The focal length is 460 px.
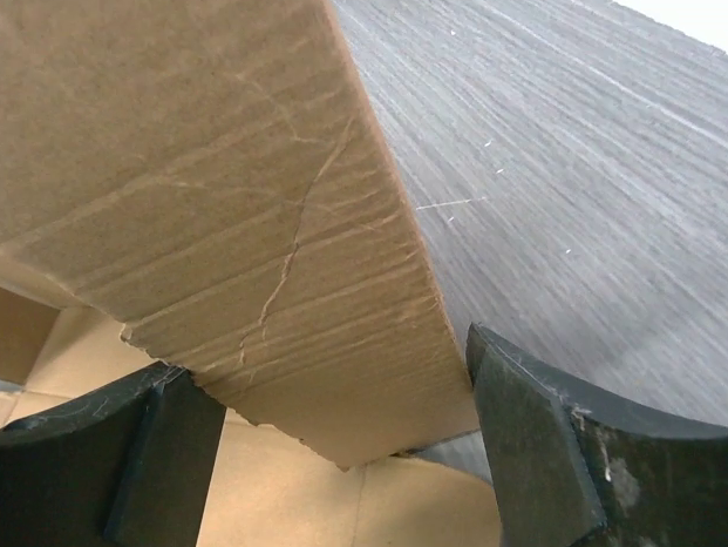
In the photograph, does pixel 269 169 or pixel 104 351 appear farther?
pixel 104 351

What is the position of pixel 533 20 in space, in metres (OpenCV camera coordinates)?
(0.103, -0.152, 0.279)

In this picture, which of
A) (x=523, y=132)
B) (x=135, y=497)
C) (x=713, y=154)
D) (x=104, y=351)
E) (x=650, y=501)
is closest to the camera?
(x=650, y=501)

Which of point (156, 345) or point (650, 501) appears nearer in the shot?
point (650, 501)

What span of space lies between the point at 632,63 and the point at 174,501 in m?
0.27

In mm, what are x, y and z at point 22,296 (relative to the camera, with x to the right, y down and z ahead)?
(-224, 15, 294)

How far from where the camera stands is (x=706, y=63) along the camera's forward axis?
0.22 m

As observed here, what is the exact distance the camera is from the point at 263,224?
78mm

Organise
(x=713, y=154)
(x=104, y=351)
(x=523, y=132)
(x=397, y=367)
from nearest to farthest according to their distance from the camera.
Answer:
(x=397, y=367) < (x=713, y=154) < (x=523, y=132) < (x=104, y=351)

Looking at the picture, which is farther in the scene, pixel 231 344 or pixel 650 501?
pixel 231 344

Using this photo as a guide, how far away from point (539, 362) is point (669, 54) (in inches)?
8.02

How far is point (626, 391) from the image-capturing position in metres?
0.16

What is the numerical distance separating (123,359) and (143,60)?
257mm

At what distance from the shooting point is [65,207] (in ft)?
0.22

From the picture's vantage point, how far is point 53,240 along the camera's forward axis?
0.235 ft

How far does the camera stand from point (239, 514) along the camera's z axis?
0.632 feet

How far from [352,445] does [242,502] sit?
7.0 cm

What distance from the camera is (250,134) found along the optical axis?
2.58 inches

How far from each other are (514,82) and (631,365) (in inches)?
6.66

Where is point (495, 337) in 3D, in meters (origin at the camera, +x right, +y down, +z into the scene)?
(0.037, 0.018, 0.130)

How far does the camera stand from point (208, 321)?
9.3 cm

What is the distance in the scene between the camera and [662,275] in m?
0.17

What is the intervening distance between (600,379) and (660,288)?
0.04 metres
